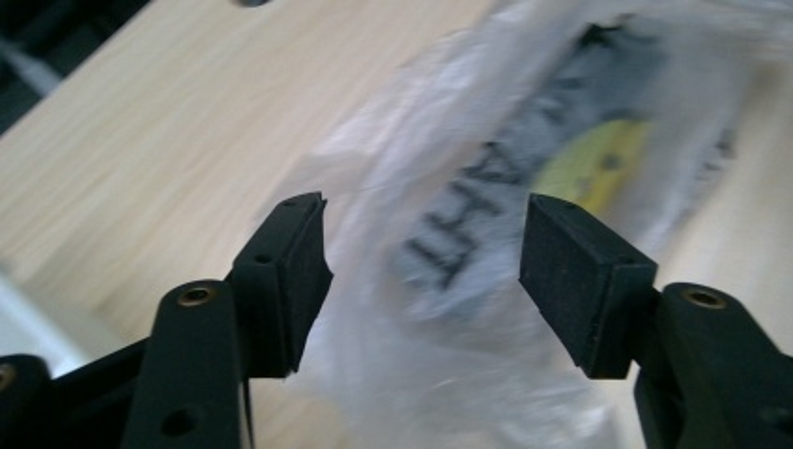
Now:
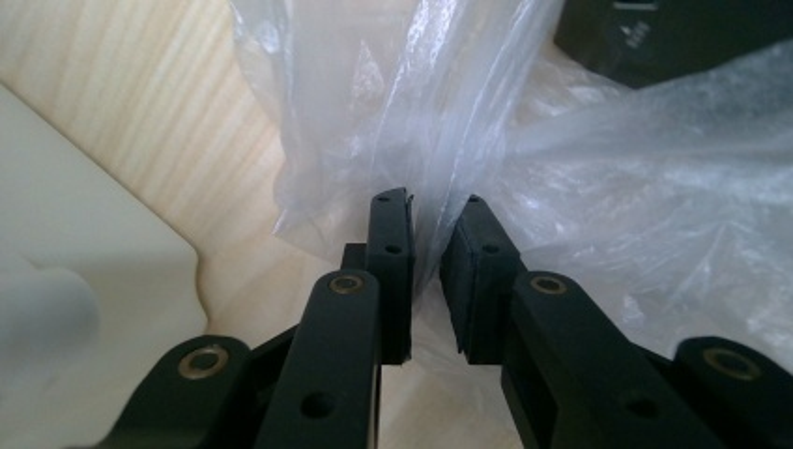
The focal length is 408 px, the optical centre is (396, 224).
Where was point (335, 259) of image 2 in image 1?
[329, 445]
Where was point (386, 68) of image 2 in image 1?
[358, 337]
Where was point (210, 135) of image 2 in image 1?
hidden
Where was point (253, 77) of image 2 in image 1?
hidden
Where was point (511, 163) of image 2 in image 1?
[421, 388]
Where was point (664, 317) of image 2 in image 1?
out of view
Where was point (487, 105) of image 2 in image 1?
[408, 358]
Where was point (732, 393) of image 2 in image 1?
on the gripper
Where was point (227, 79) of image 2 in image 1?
hidden
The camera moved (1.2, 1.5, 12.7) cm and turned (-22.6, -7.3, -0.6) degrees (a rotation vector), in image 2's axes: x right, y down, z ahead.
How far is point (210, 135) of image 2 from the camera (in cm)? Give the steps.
In image 1: hidden, so can't triangulate
Depth by eye ≈ 13.2 cm
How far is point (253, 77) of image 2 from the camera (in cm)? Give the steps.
In image 1: hidden, so can't triangulate
Depth by eye ≈ 12.8 cm
